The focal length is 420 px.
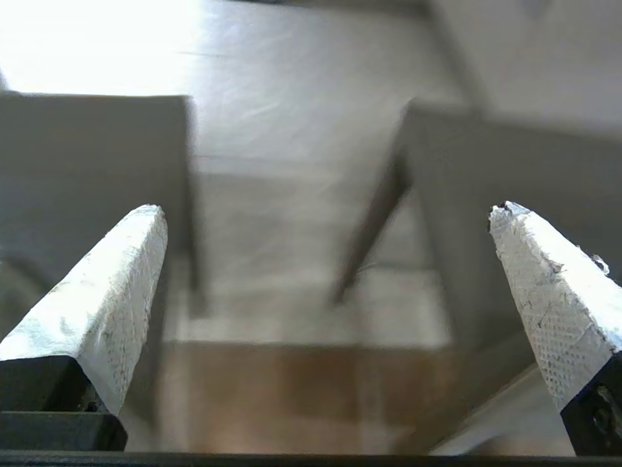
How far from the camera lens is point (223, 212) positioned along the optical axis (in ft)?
3.611

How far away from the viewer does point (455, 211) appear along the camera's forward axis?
17.61 inches

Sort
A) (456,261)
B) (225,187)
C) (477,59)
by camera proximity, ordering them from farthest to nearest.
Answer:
(477,59) → (225,187) → (456,261)

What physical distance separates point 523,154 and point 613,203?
11.4 centimetres

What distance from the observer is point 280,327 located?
927 millimetres

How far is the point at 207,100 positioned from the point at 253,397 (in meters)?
0.981

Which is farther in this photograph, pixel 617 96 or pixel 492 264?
pixel 617 96

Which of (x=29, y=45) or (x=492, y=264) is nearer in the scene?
(x=492, y=264)

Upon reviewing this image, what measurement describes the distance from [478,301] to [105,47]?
160.3 centimetres

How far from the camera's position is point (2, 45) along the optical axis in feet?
4.575

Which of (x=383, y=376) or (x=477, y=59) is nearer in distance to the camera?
(x=383, y=376)

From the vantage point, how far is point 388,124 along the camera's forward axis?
1474 millimetres

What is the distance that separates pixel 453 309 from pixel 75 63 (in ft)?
5.001

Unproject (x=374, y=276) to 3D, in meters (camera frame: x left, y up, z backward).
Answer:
(-0.158, -0.108, -1.059)

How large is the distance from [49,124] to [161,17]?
1504mm

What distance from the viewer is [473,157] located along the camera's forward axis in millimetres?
508

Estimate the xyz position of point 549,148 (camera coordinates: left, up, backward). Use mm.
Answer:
(-299, 107, -540)

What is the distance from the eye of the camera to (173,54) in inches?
60.19

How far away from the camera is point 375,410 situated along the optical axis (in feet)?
2.798

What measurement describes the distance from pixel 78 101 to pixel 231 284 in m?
0.618

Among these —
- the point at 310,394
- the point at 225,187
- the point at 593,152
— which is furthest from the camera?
the point at 225,187

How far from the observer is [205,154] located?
1.232m

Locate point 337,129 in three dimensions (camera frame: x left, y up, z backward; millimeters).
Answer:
(-87, 344, -1406)
